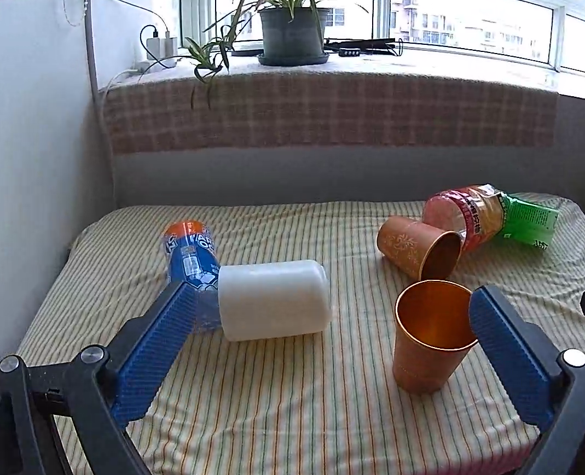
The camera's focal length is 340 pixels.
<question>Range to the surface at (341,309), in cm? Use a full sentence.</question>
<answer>The surface at (341,309) lies at roughly 34.4 cm from the camera.</answer>
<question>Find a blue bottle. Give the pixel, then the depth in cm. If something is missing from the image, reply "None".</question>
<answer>(190,253), 33.5 cm</answer>
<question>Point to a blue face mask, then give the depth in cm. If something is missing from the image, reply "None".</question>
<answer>None</answer>
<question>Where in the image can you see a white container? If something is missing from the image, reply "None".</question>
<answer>(272,300)</answer>
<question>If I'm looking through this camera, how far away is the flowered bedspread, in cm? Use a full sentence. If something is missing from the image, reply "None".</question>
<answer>None</answer>
